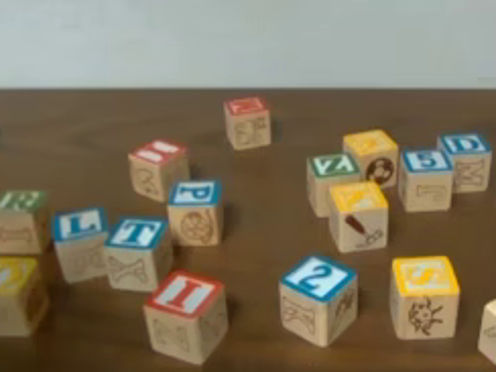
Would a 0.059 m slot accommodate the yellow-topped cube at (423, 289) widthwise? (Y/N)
Y
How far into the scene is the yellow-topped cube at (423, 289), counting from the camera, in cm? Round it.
32 cm
